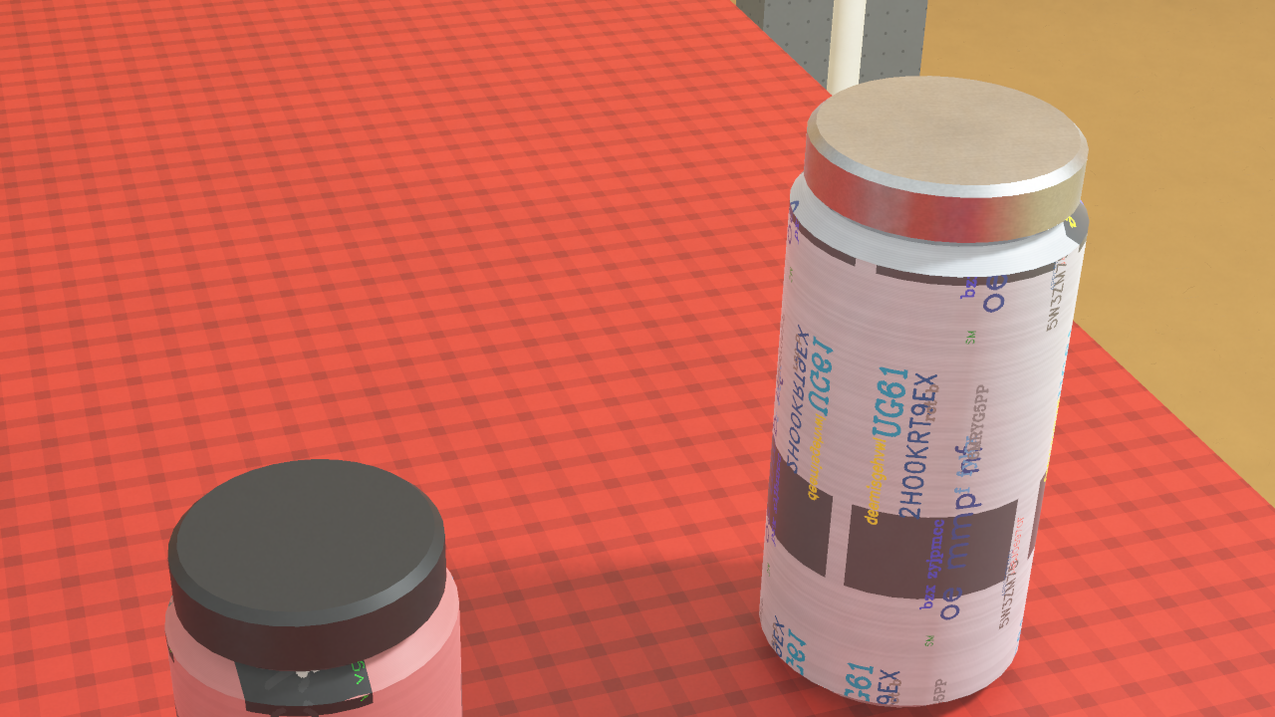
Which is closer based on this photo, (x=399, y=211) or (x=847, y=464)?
(x=847, y=464)

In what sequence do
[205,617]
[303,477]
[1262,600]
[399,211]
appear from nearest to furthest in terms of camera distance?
[205,617] < [303,477] < [1262,600] < [399,211]

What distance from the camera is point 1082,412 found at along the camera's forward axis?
60.8 cm

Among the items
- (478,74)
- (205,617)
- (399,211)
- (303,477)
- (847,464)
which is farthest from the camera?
(478,74)

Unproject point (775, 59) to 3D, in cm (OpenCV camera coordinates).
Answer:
(6.3, -13.6, 85.7)

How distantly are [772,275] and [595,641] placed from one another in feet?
0.706

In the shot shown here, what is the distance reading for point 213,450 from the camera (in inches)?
22.75

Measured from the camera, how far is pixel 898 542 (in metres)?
0.451

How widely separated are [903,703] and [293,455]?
0.208 m

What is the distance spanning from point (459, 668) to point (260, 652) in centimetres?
5.2

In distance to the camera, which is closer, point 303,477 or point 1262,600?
point 303,477

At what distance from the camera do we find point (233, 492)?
1.298 feet

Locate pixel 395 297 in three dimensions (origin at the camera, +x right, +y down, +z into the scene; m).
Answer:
(-0.085, -0.022, 0.662)

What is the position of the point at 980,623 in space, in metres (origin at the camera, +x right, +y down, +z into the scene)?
(0.086, 0.066, 0.469)

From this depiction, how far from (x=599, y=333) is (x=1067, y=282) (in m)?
0.242

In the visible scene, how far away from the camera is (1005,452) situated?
1.451ft

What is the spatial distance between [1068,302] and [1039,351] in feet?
0.044

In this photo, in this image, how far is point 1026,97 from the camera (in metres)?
0.448

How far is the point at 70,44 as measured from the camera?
2.794ft

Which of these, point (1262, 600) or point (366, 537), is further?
point (1262, 600)

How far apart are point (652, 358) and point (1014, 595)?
0.623 ft

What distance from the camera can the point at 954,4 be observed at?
2.627 m

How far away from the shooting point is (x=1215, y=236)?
204.2 cm
